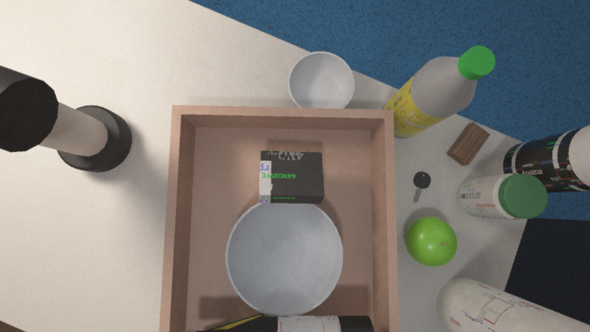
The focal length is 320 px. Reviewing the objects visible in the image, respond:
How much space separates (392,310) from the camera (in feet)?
1.35

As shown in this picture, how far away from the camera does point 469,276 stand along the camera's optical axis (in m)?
0.49

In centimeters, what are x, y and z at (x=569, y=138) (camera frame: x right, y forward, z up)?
(31.8, 37.4, 3.2)

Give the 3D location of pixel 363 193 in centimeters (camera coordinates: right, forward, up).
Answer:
(10.6, 50.0, -4.2)

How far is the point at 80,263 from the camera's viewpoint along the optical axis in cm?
47.4

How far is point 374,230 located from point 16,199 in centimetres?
53.7

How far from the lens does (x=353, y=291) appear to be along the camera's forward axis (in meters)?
0.48

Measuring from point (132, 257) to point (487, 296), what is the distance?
0.49 m

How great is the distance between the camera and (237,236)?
0.45 metres

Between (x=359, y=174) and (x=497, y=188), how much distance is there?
18.4 cm

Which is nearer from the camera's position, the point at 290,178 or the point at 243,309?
the point at 290,178

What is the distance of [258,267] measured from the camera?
473mm

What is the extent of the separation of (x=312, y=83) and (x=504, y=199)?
0.31m

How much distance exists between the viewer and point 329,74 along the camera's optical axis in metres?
0.52

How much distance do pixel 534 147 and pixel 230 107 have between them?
40.7cm

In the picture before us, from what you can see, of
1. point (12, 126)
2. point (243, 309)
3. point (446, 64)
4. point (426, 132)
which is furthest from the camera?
point (426, 132)

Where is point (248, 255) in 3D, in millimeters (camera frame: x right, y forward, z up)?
(-67, 468, -130)

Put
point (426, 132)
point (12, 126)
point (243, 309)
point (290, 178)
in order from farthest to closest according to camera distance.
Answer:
point (426, 132)
point (243, 309)
point (290, 178)
point (12, 126)

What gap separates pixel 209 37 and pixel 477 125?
17.59 inches

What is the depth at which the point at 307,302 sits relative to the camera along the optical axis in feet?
1.43

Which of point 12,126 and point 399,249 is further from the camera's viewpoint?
point 399,249

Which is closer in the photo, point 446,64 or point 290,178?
point 446,64

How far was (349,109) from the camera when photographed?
17.35 inches
